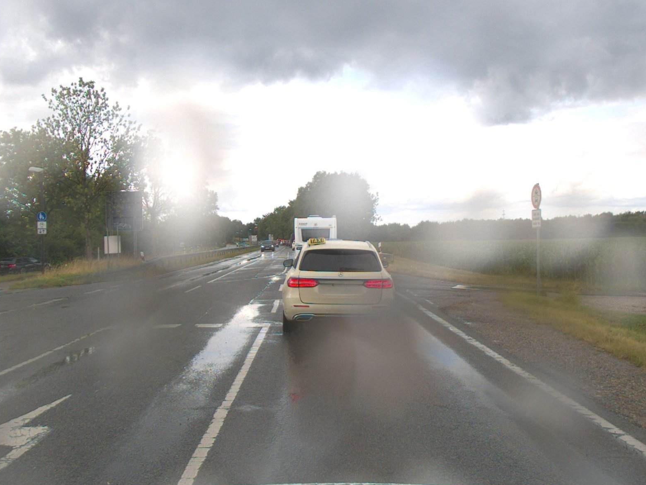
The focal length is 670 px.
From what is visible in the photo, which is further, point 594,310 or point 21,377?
point 594,310

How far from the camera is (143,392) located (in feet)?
22.7

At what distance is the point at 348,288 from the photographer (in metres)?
10.1

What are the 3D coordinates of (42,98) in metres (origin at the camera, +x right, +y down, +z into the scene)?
(-18.49, -9.06, 43.66)

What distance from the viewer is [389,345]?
32.5 ft

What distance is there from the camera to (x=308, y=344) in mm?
9968

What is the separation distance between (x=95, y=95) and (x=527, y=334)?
3831 cm

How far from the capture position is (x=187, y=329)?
1171 centimetres

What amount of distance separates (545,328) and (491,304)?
4.28m

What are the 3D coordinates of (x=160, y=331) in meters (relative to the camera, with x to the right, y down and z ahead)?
(-2.88, 1.49, 11.80)

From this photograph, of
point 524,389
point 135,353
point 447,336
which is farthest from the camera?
point 447,336

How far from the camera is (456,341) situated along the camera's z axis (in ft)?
34.0

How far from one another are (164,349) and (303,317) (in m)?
2.06

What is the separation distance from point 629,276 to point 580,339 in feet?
54.4

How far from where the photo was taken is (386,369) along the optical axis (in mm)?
8015

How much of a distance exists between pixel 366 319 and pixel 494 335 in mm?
2662

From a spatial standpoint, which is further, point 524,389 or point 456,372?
point 456,372

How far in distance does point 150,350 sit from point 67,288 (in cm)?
1707

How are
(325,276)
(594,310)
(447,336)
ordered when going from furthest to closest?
(594,310) → (447,336) → (325,276)

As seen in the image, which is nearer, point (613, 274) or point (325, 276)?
point (325, 276)

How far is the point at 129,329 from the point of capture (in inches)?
474

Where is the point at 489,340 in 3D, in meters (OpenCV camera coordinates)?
(2.56, 1.44, 10.30)

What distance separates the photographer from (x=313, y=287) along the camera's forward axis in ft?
33.0
